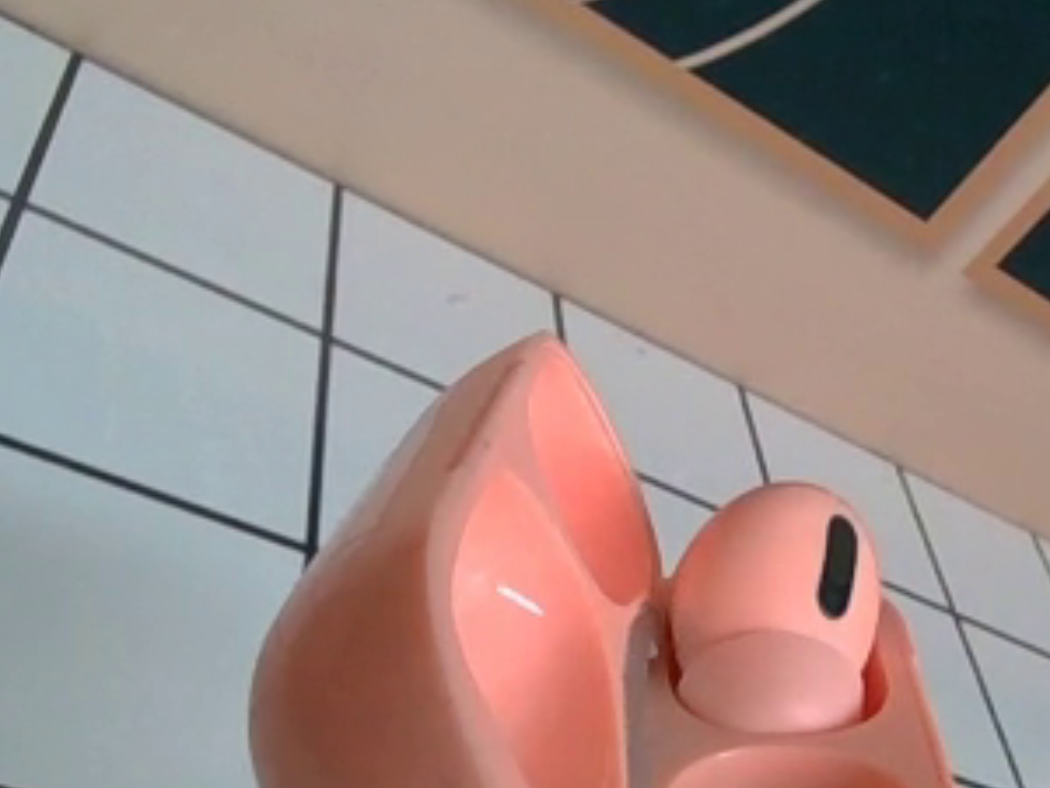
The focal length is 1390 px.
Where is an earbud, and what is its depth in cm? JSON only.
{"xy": [778, 590], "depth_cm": 9.3}
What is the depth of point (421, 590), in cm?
6.5
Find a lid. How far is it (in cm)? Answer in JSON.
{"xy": [449, 649], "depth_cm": 6.4}
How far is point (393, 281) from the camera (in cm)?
51.0
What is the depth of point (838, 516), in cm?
10.0
